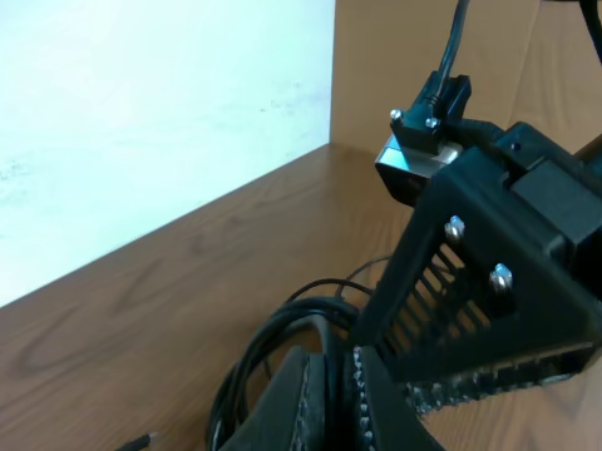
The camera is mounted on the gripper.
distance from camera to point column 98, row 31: 47.4 cm
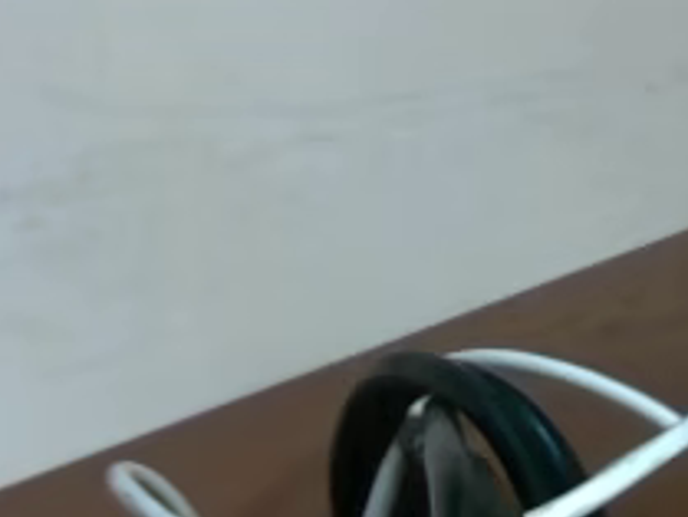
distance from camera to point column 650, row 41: 74.2 cm
